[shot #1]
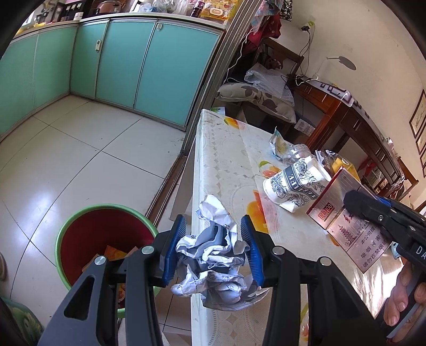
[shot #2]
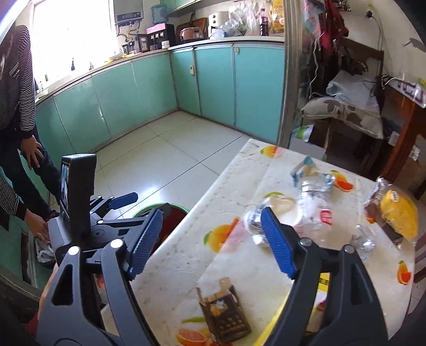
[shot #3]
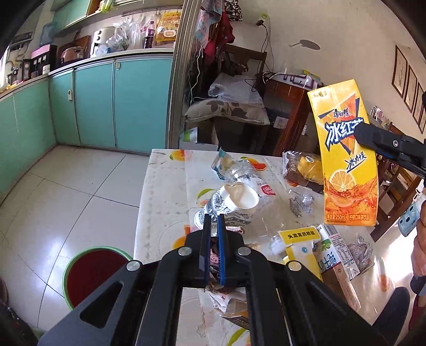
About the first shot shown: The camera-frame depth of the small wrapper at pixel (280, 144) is 0.342 m.
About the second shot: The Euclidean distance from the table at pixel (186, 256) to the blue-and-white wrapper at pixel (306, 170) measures 0.270 m.
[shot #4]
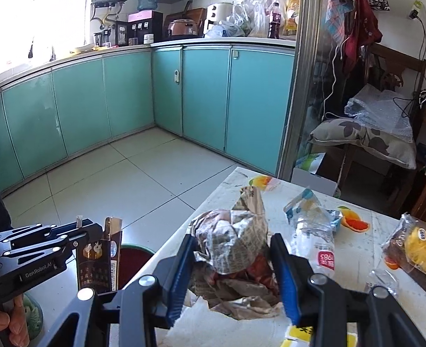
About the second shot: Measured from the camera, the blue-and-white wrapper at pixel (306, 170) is 0.291 m away.
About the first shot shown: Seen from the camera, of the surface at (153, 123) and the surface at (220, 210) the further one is the surface at (153, 123).
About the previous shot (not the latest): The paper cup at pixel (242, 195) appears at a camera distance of 0.213 m.
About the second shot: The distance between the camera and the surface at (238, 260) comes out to 0.206 m.
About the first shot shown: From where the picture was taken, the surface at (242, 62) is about 1.032 m away.
